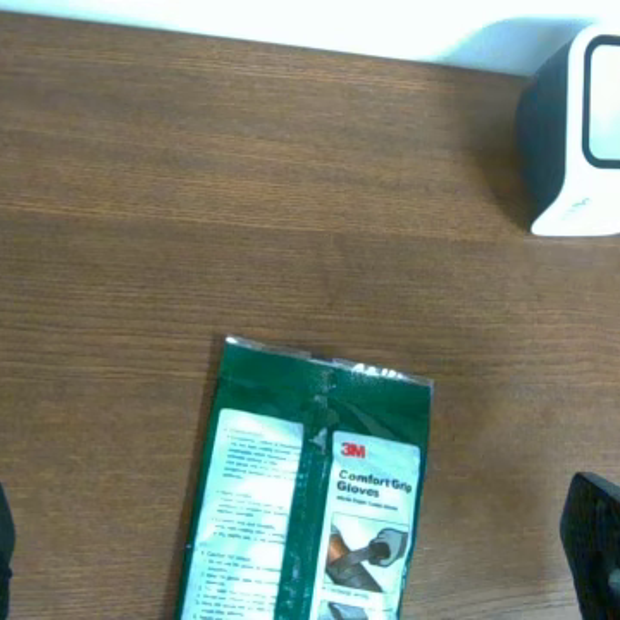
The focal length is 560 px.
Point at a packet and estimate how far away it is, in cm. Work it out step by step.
Pixel: (310, 481)
Edges: (200, 477), (416, 514)
Span in pixels = √((416 - 200)² + (514 - 477)²) = 219 px
Real span ≈ 13.4 cm
Depth = focal length × real span / span in pixels = 560 × 13.4 / 219 = 34.3 cm
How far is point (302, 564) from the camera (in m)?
0.324
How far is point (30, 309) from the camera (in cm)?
33.5
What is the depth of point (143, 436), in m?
0.330
